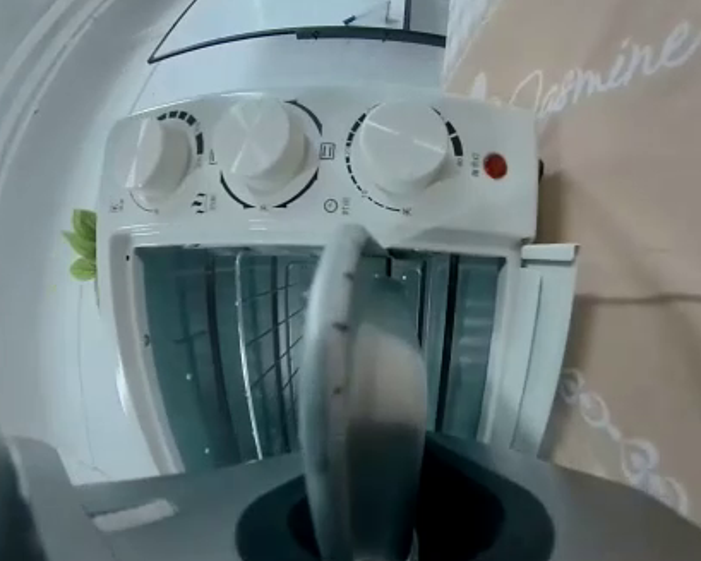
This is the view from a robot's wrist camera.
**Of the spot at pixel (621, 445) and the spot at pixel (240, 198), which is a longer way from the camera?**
spot at pixel (240, 198)

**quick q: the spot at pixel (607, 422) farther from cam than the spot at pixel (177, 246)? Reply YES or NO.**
NO

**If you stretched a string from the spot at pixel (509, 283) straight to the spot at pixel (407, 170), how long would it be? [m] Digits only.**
0.076

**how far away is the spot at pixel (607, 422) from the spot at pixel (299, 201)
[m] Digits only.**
0.165

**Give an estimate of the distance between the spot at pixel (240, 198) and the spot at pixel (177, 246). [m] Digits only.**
0.046

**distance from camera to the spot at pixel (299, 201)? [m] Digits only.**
0.116

